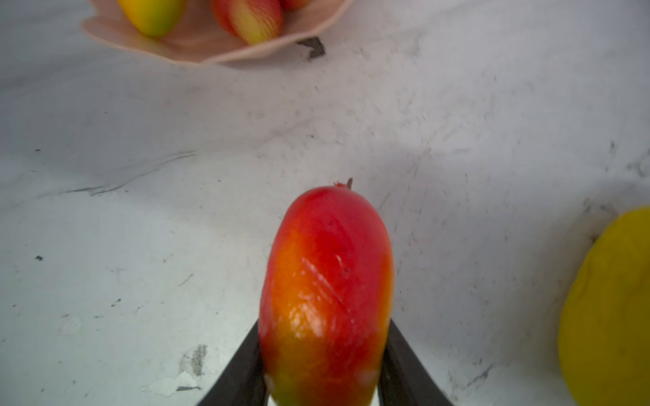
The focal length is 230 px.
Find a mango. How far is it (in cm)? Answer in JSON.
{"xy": [327, 288], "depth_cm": 6.3}
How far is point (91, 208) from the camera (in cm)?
18.7
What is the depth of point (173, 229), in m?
0.177
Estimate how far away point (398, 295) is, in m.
0.155
